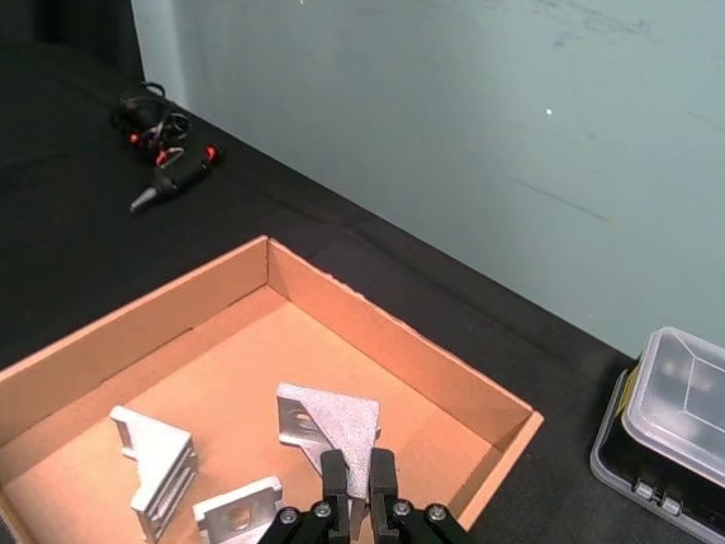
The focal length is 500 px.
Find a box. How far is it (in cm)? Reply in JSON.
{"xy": [658, 452], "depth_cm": 23.7}
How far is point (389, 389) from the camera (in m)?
0.300
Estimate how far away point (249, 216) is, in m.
0.421
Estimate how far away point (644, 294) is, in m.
0.577
